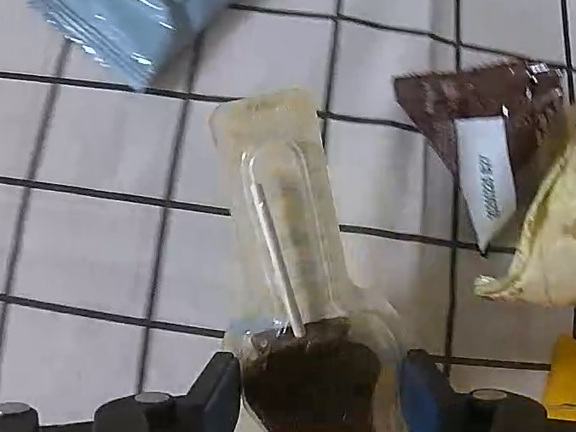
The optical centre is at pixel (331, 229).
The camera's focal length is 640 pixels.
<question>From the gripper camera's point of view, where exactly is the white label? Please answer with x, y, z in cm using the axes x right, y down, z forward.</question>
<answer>(5.0, -2.5, 18.5)</answer>
